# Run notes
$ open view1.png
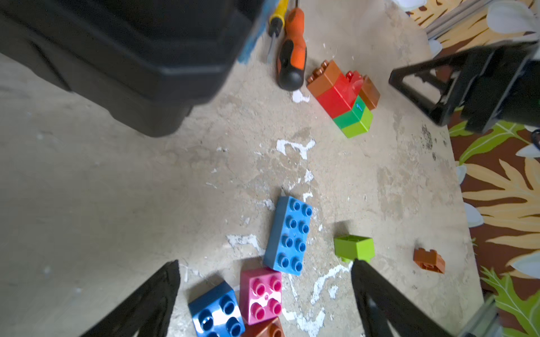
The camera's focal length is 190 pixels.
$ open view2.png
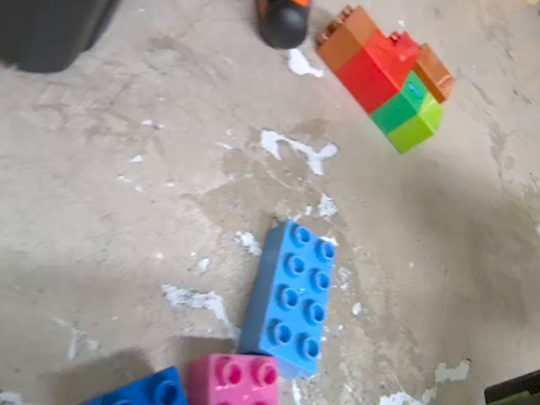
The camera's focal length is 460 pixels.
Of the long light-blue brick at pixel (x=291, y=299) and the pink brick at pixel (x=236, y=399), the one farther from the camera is the long light-blue brick.
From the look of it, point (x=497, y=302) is 34.7 cm from the camera.
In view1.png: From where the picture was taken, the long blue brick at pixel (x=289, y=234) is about 17.9 cm away.
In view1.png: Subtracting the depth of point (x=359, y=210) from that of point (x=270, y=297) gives -11.0 cm.
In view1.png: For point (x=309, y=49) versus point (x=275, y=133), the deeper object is point (x=309, y=49).
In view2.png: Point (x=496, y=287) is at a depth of 35.4 cm.
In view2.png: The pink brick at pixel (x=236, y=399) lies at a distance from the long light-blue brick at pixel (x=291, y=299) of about 4.9 cm.
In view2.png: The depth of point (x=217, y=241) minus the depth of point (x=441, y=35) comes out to -24.4 cm.
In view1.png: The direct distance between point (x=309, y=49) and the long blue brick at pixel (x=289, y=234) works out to 24.0 cm.
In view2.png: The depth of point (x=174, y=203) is 21.9 cm.
